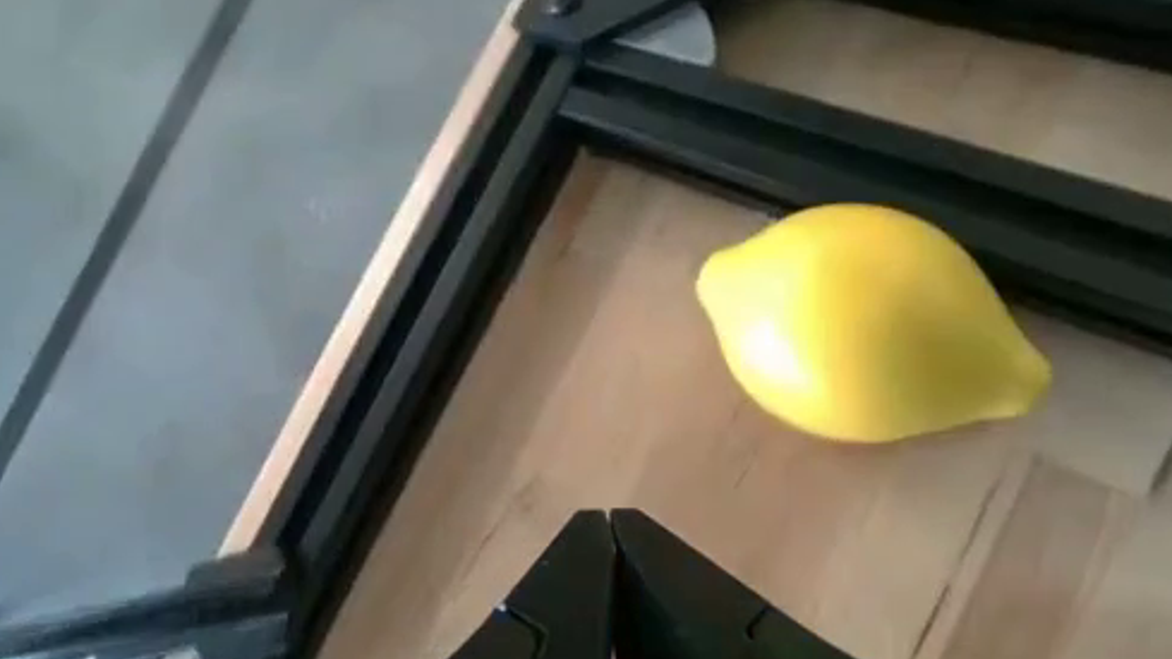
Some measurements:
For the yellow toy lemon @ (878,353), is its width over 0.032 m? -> Yes.
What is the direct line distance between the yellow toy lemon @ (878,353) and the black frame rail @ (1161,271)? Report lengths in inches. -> About 2.0 in.
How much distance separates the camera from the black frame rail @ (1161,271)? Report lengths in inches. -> About 5.2 in.
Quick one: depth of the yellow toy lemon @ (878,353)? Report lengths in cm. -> About 13.1 cm.
